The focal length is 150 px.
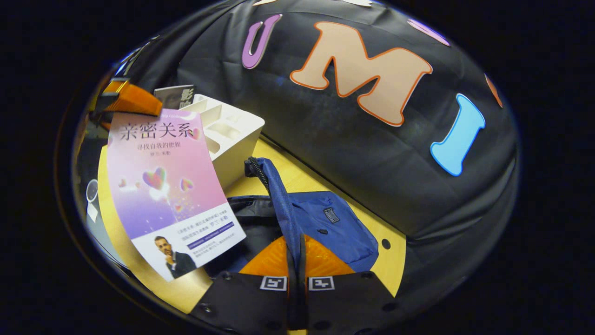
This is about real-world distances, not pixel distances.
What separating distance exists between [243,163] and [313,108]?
0.961ft

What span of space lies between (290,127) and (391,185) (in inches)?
17.20

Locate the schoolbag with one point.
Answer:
(334,223)

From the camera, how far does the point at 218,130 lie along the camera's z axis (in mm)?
319

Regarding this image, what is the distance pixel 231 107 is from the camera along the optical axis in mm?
390

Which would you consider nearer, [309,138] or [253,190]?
[253,190]

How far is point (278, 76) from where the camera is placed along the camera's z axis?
41.6 cm

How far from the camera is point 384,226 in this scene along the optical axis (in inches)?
20.26

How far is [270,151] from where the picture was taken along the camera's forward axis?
0.617 metres

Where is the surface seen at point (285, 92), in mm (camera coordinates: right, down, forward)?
(-44, -311, 448)

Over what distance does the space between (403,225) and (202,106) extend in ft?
3.106

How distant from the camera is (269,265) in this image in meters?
0.082

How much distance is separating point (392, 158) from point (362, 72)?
30.4cm

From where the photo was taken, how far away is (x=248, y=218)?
0.246m

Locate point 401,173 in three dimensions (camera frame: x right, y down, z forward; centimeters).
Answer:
(33.5, 0.7, 39.9)

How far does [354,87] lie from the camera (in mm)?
334

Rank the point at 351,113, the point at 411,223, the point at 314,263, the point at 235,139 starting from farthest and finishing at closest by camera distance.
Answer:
the point at 411,223, the point at 351,113, the point at 235,139, the point at 314,263
